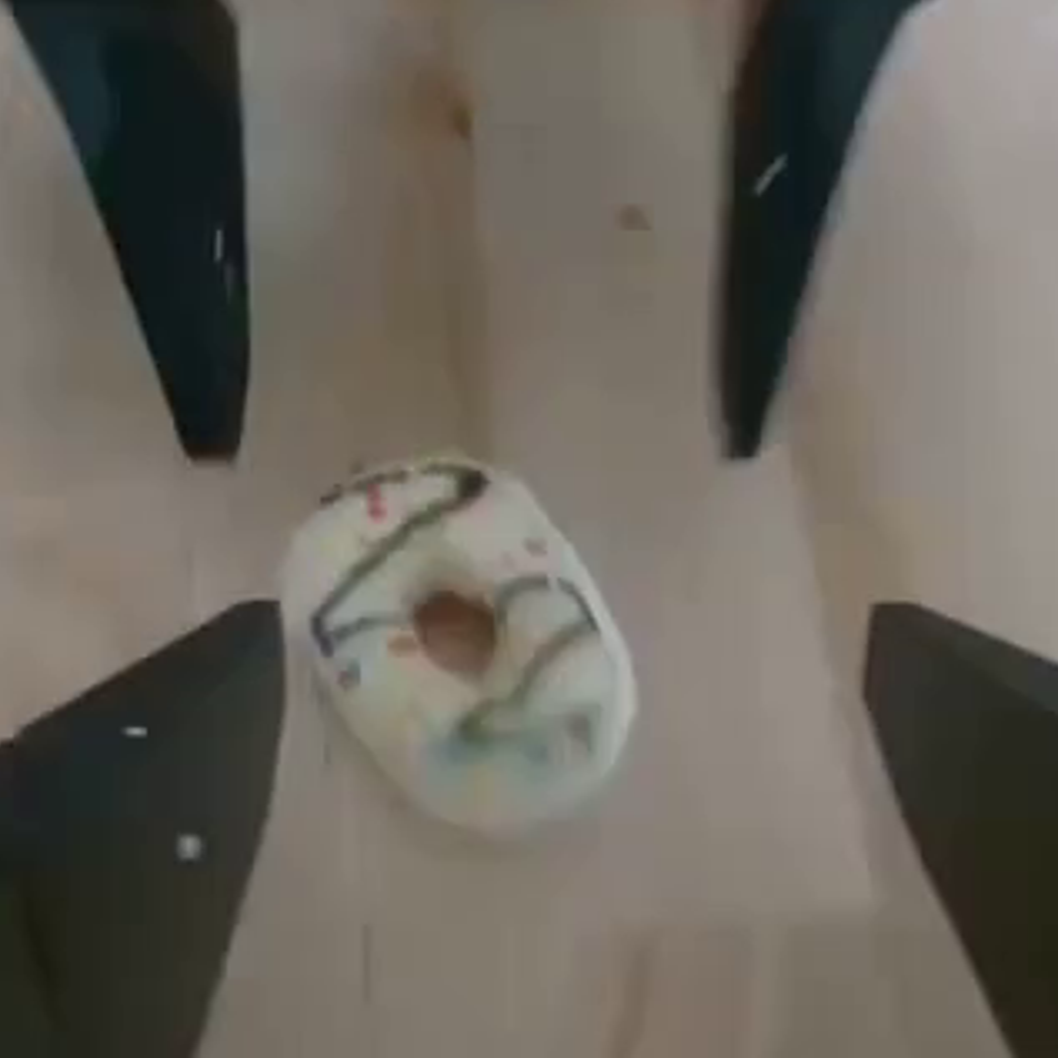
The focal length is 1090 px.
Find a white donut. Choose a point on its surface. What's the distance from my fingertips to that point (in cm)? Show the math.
Where the fingertips would meet: at (596, 648), depth: about 10.9 cm
White donut: at (498, 739), depth: about 13.8 cm
Ahead = object depth - fingertip depth = 13.8 - 10.9 = 2.9 cm
Right of the fingertips: about -1.0 cm
Down from the fingertips: about 1.6 cm
Distance = sqrt(ahead^2 + right^2 + down^2) = sqrt(2.9^2 + (-1.0)^2 + 1.6^2) = 3.5 cm
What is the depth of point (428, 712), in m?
0.139
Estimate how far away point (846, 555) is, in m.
0.167
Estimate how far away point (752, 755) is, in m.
0.152
